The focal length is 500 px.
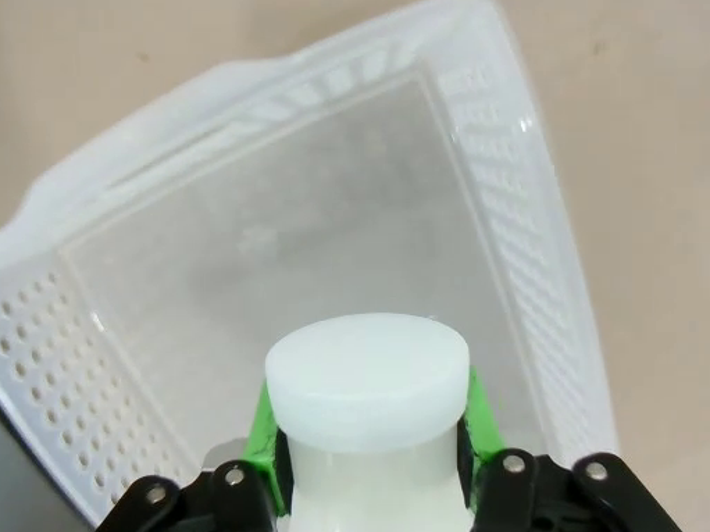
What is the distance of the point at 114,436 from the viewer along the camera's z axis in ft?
0.67

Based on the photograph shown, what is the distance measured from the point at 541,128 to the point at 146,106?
168mm

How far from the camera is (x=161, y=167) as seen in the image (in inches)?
7.95

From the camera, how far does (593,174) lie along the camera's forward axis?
0.21 meters

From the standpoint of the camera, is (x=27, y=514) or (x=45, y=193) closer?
(x=45, y=193)

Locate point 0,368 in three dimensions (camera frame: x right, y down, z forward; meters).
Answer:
(-0.138, 0.038, 0.159)

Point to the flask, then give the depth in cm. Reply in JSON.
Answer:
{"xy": [366, 388], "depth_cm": 11.4}

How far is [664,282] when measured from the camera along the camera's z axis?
221mm

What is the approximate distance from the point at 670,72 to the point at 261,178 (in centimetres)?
19.4

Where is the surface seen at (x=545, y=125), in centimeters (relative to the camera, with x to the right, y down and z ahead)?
(8.1, -6.1, 20.0)

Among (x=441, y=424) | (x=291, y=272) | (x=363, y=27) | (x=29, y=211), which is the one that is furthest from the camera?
(x=291, y=272)

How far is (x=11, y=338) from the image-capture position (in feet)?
0.55

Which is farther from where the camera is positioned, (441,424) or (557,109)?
(557,109)

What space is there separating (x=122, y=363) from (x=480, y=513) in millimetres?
200

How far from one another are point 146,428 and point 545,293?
0.20m

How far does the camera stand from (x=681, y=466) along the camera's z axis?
25.8cm

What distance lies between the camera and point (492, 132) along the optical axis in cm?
20.0

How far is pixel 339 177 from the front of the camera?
20.7cm
